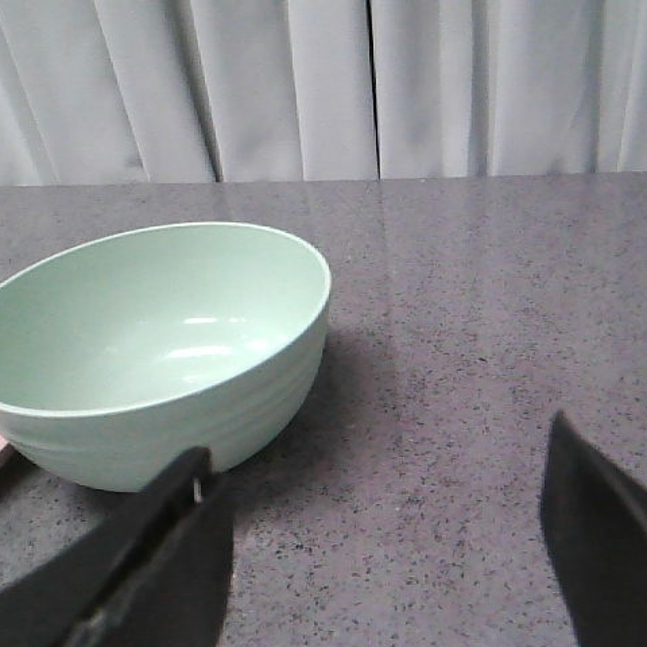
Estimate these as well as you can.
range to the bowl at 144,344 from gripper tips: 14.6 in.
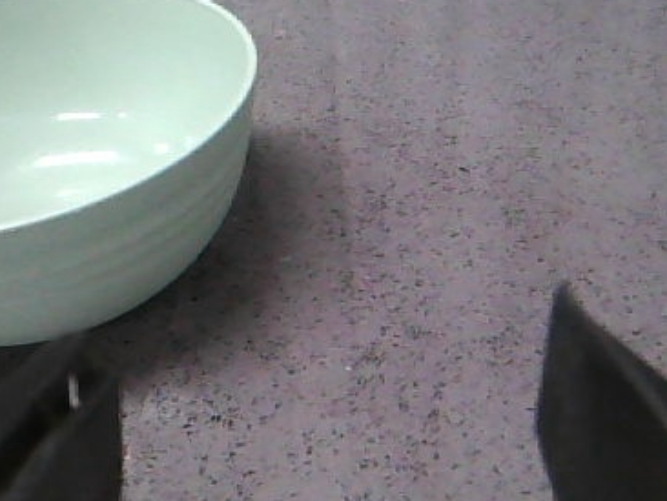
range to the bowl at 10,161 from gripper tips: 14.4 in.
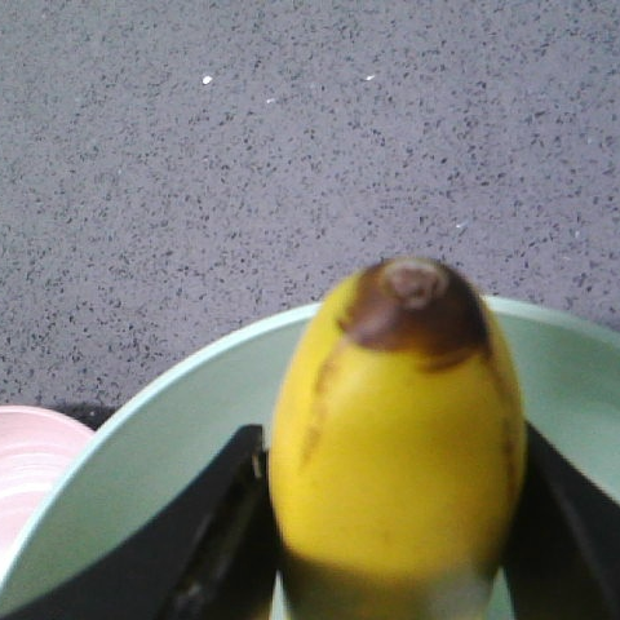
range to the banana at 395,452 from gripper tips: 1.6 in.
